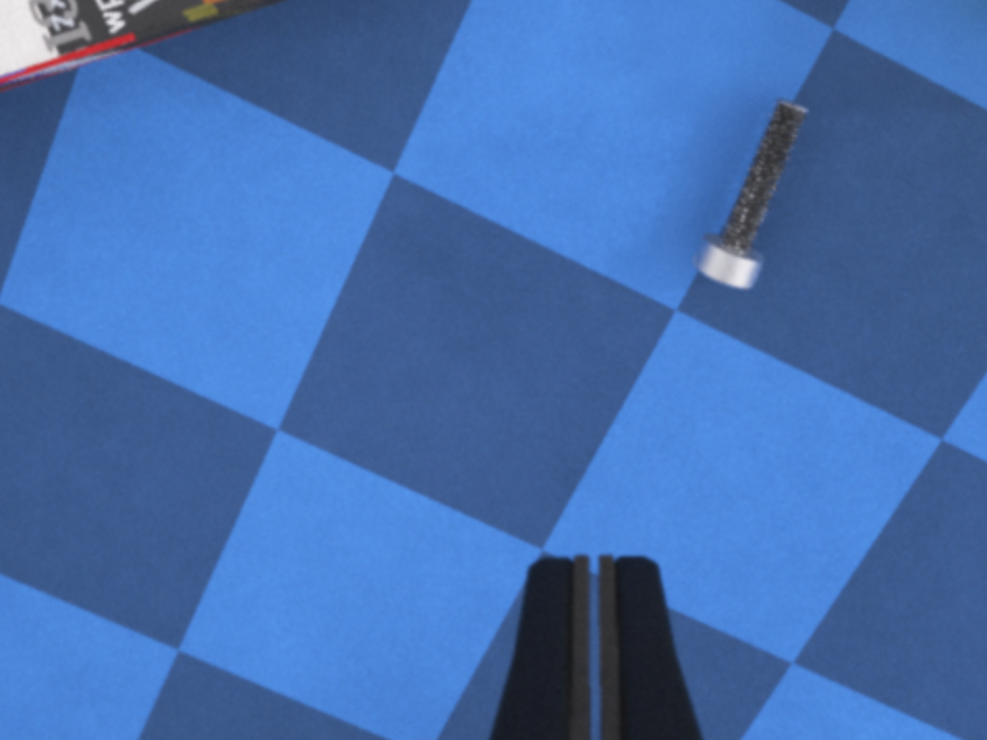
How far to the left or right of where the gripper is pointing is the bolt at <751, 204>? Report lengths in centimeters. Approximately 2.7 cm to the right.
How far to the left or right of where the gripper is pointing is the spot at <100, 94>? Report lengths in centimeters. Approximately 8.6 cm to the left.
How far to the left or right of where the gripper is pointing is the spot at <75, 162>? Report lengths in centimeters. Approximately 9.2 cm to the left.
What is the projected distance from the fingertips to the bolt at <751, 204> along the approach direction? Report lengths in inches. 3.0 in ahead.
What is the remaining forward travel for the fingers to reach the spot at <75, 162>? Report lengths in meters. 0.090 m along the approach axis.
